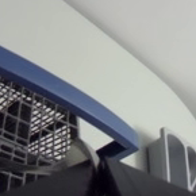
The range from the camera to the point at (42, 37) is 0.564 m.
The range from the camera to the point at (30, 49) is 0.525 m.
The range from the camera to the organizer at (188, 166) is 0.646 m.
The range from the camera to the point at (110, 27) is 0.757 m.
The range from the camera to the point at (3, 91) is 0.291 m.
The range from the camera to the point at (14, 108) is 0.299 m.
